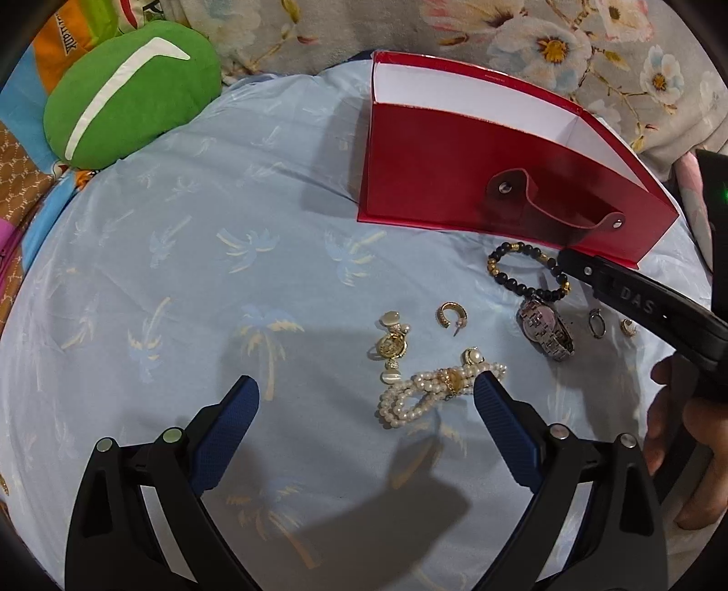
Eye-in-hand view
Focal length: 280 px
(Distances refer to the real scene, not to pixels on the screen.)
The straight-line distance between the spot at pixel 214,448 and the spot at pixel 423,402 is 10.1 centimeters.
The spot at pixel 431,492 appears at a camera distance of 11.0 centimeters.
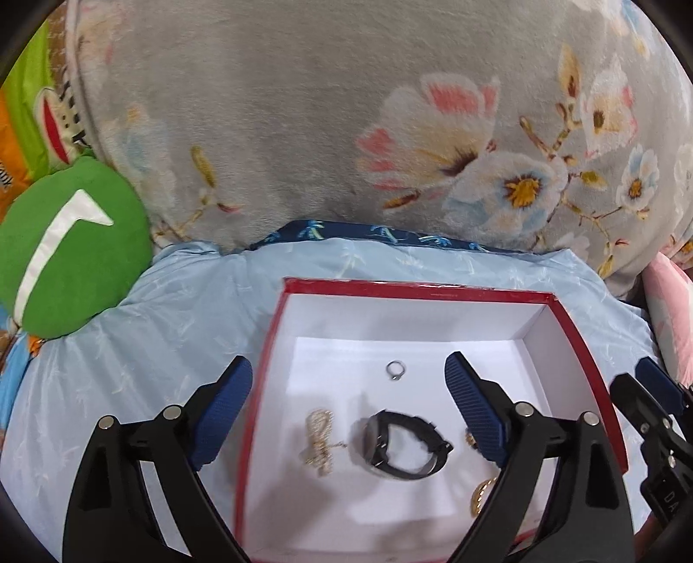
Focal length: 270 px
The straight-line distance between the spot at pixel 475,85 and the spot at pixel 421,139 is 10.3 centimeters.
The spot at pixel 175,272 appears at a camera distance of 36.7 centimeters.
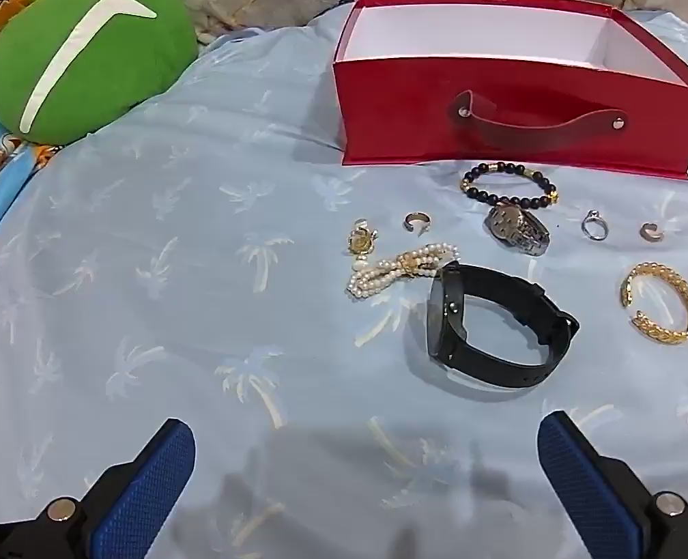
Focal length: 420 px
The straight-line distance between the spot at pixel 197,131 and the spot at pixel 431,324 is 35.6 centimeters.
The spot at pixel 197,131 appears at a camera distance of 43.4 centimeters.
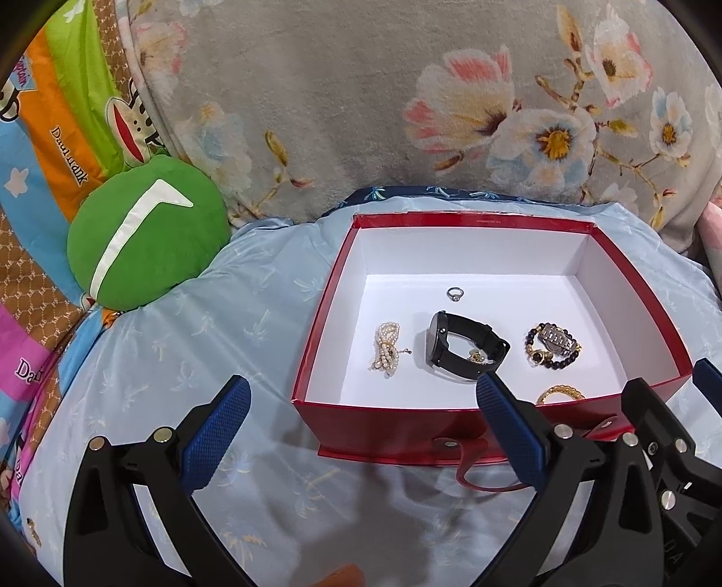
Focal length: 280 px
The straight-line distance between the spot at pixel 246,308 and the spot at pixel 597,277 is 47.4 centimeters.
The spot at pixel 273,104 appears at a camera distance of 35.2 centimeters.
